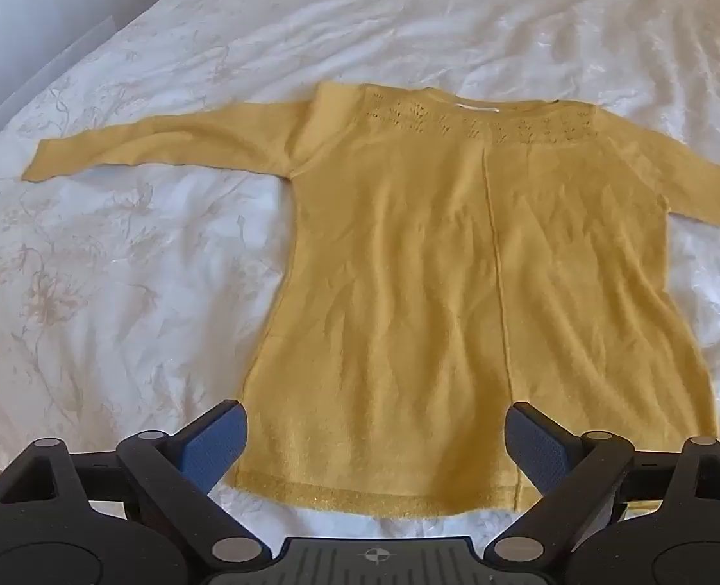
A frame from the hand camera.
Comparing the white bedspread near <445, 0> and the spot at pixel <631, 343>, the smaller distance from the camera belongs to the spot at pixel <631, 343>.
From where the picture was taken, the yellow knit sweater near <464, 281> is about 41 centimeters away.
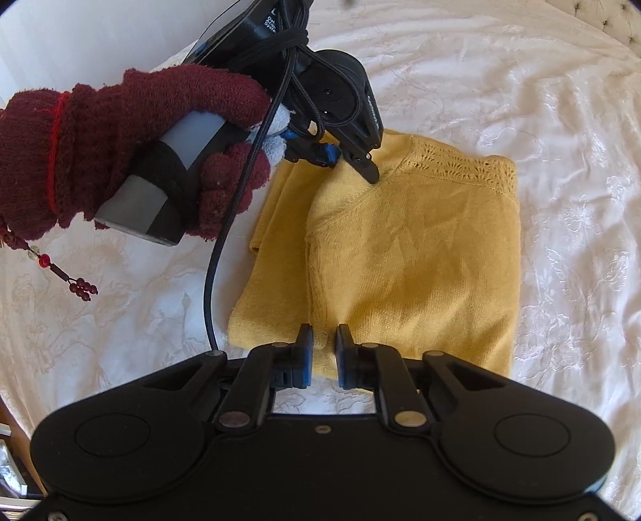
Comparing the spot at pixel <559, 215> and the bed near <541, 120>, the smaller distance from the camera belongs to the spot at pixel <559, 215>.
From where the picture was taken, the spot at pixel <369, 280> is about 20 centimeters away.
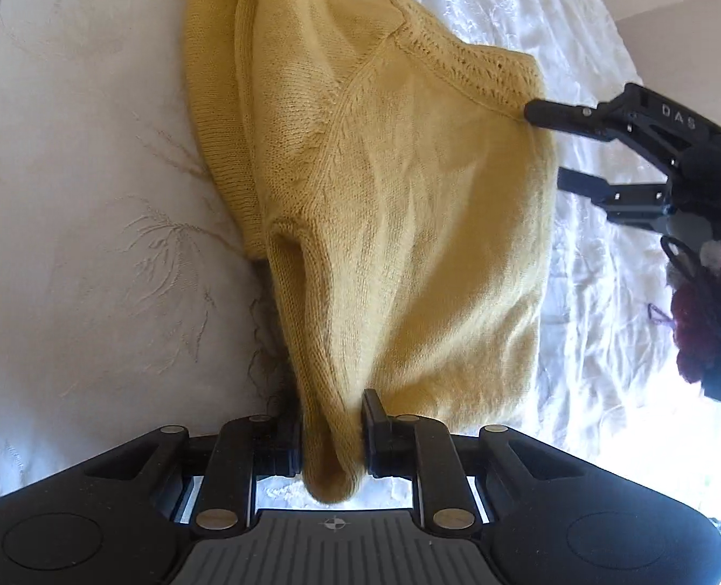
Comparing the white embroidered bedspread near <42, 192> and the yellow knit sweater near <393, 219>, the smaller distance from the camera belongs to the white embroidered bedspread.
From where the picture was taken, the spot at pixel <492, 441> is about 9 centimeters away.
